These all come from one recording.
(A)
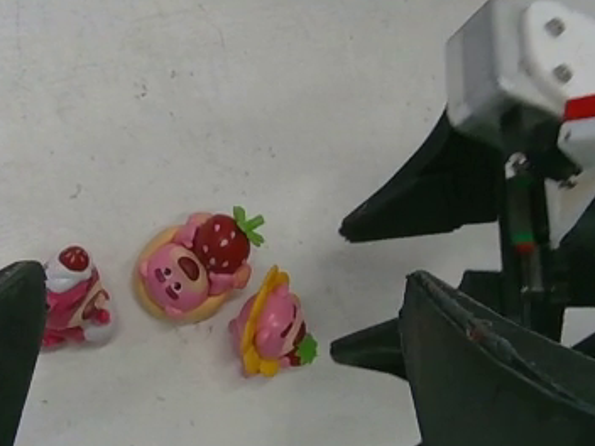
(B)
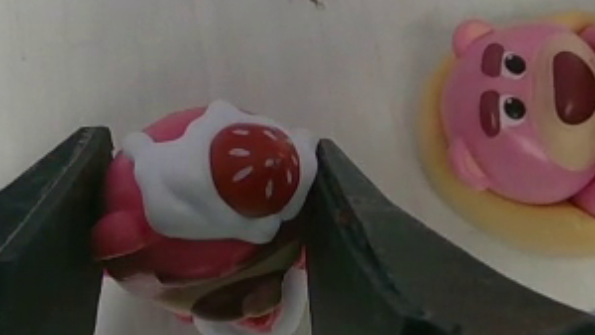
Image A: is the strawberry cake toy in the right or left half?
left
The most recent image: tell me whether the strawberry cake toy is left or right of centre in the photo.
left
